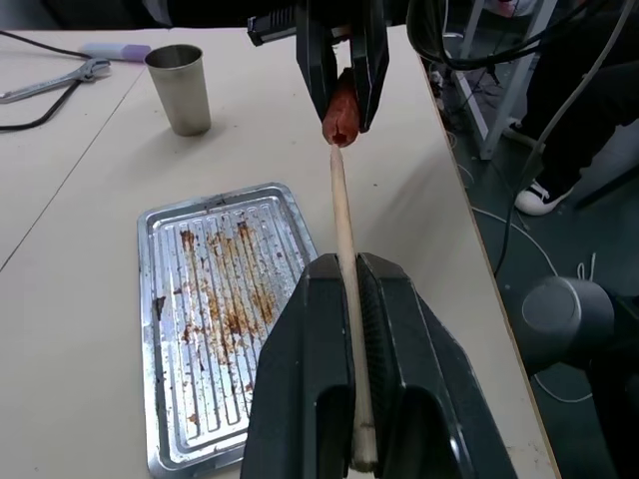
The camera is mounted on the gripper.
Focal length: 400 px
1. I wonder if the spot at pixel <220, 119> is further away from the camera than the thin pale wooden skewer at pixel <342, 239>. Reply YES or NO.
YES
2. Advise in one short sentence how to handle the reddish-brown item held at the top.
Grip it gently so that it isn't crushed or torn.
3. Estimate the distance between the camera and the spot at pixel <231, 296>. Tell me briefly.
Approximately 29.6 centimetres.
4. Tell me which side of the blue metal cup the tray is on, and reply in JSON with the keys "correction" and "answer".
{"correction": "The metal cup is silver-grey, not blue.", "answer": "The tray is below the cup in the image, nearer the camera."}
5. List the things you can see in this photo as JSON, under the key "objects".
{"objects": ["metal tray with brown stains", "metal cup", "adjustable wrench", "wooden stick", "reddish-brown food item", "black gripper in the foreground", "second black gripper", "table", "cables", "person's leg and shoe"]}
